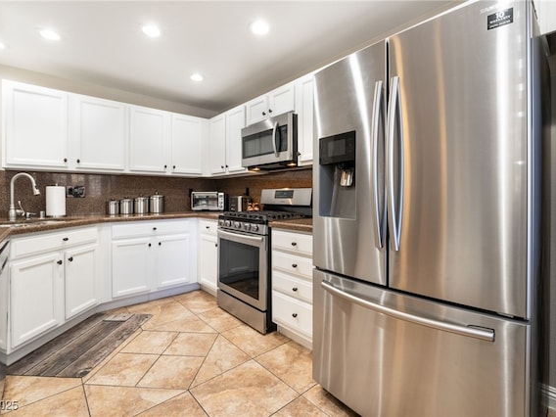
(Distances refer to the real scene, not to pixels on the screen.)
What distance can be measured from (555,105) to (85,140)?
3.71 m

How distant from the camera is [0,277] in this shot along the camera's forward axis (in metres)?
1.31

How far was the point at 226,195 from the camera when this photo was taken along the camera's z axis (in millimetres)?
3908

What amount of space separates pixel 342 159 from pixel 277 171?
1687 millimetres

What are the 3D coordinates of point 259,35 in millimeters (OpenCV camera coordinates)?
(-149, -1405, 2210)

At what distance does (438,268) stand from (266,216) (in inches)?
57.0

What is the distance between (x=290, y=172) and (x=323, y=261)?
5.39 feet

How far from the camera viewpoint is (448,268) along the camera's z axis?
1031 mm

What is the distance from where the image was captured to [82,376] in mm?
1716

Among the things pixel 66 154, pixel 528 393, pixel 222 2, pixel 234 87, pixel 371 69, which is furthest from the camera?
pixel 234 87

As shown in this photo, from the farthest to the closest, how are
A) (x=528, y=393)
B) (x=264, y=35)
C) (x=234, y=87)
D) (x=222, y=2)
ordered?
1. (x=234, y=87)
2. (x=264, y=35)
3. (x=222, y=2)
4. (x=528, y=393)

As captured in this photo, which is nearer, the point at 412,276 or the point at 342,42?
the point at 412,276

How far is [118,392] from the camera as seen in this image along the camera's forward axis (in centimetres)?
158

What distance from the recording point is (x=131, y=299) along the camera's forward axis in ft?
9.57

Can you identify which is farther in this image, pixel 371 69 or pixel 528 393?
pixel 371 69

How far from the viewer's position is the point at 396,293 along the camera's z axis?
1.18m

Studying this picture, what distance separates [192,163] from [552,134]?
11.1 ft

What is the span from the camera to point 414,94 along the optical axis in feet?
3.64

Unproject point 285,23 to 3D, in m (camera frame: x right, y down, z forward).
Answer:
(0.05, -1.39, 2.04)

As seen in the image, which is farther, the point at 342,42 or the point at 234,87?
the point at 234,87

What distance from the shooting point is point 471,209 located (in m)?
0.98

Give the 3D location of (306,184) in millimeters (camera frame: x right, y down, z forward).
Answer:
(294, -246, 2788)

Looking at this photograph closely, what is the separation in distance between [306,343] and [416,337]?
1.11 meters
